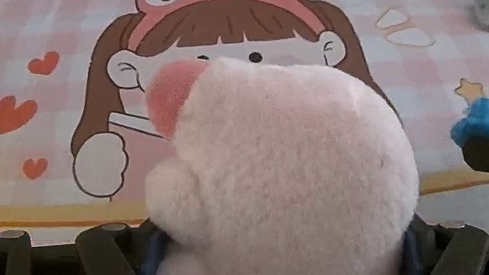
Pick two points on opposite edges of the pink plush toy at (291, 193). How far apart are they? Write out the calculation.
True size ≈ 6.6 cm
Edges: (146, 204), (417, 184)
Size in pixels = √((417 − 146)² + (204 − 184)²) = 272 px
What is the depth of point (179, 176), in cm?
10.6
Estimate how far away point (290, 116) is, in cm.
10.8
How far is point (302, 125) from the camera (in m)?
0.107
